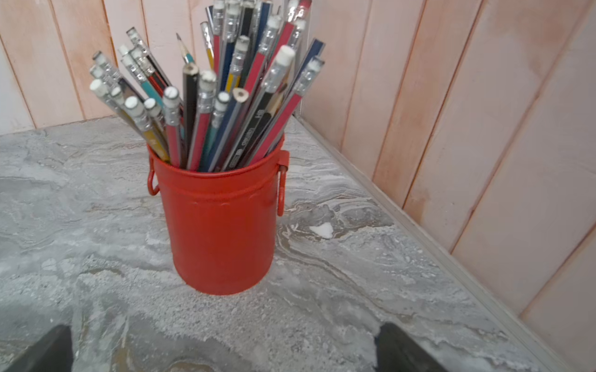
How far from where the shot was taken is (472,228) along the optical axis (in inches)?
13.90

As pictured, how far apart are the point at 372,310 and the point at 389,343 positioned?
17.0 centimetres

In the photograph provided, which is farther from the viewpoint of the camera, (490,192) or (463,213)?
(463,213)

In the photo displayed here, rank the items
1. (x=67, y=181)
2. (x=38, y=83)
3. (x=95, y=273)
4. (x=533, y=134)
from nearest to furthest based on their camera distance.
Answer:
1. (x=95, y=273)
2. (x=533, y=134)
3. (x=67, y=181)
4. (x=38, y=83)

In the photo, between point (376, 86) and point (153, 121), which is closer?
point (153, 121)

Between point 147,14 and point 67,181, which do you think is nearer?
point 67,181

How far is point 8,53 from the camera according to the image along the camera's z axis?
33.1cm

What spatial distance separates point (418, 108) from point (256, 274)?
246 millimetres

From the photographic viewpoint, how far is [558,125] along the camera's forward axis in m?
0.276

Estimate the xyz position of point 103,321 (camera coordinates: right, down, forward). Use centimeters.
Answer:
(-14.6, 9.6, 21.3)

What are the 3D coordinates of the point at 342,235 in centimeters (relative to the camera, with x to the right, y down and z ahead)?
(3.7, 4.2, 31.1)

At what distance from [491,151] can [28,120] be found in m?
0.568

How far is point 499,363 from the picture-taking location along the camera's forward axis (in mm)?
247

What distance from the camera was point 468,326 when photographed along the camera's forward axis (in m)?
0.263

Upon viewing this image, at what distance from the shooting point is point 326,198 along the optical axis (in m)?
0.347

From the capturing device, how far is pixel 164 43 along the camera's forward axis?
0.429 metres

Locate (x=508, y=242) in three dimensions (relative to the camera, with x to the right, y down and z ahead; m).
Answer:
(0.175, 0.044, 0.328)

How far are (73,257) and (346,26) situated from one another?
0.413 m

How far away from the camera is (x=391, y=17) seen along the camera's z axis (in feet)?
1.215

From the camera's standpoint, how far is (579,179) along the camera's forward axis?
0.901ft

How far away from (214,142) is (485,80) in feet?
0.838

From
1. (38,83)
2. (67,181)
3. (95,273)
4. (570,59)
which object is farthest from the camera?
(38,83)

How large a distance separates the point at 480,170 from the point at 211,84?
28.7 centimetres
